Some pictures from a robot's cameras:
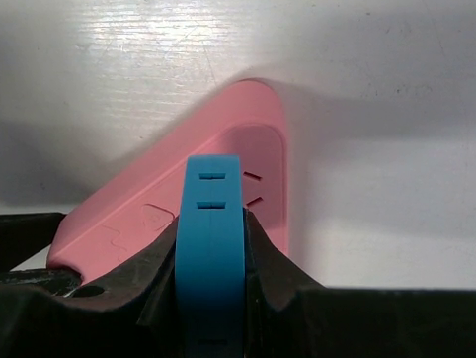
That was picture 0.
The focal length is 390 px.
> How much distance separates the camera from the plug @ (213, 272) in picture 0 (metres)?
0.089 meters
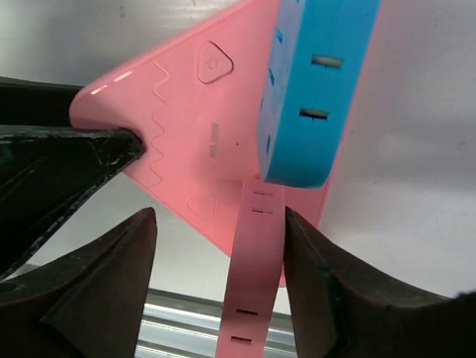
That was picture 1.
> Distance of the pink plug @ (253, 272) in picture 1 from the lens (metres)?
0.125 meters
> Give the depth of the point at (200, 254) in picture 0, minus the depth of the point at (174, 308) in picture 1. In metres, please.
-0.181 meters
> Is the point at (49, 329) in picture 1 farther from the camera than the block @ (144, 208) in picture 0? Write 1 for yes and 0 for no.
0
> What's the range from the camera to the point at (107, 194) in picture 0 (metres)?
0.177 meters
